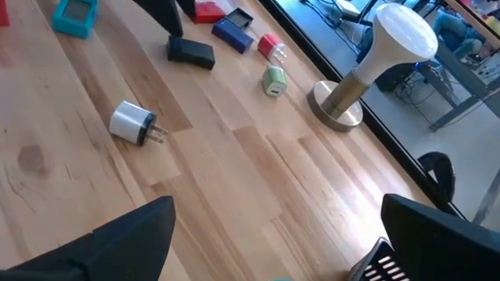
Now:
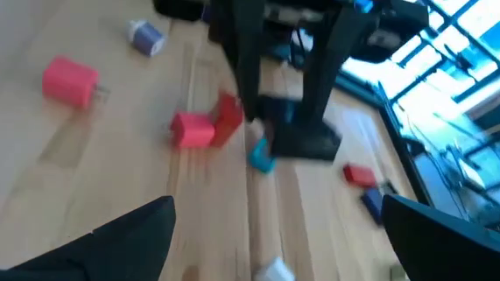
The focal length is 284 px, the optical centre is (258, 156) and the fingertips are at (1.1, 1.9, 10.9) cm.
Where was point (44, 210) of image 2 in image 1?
out of view
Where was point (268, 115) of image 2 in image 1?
out of view
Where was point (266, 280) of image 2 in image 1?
[115, 120]
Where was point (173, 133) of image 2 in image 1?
out of view
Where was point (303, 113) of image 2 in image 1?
out of view
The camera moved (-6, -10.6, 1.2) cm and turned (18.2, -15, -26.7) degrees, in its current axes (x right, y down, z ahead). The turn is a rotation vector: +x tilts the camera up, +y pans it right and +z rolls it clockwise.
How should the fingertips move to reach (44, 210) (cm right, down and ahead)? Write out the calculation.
Match in image 1: out of view, so can't triangulate
Depth by eye ≈ 22.9 cm
Right of the camera ≈ -17.5 cm
Down from the camera ≈ 4.4 cm
From the fingertips = (right, down, depth) - fingertips = (-17.5, 4.4, 22.9) - (1.1, 1.9, 10.9) = (-18.6, 2.5, 12.0) cm
Between the fingers? no
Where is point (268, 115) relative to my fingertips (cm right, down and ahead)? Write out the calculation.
Match in image 1: out of view, so can't triangulate
Depth by eye ≈ 15.4 cm
Right of the camera = (x - centre x) · depth / focal length = (268 - 258) · 15.4 / 284 = 0.5 cm
Down from the camera = (y - centre y) · depth / focal length = (115 - 156) · 15.4 / 284 = -2.2 cm
From the fingertips = (right, down, depth) - fingertips = (0.5, -2.2, 15.4) - (1.1, 1.9, 10.9) = (-0.6, -4.1, 4.5) cm
Between the fingers? no
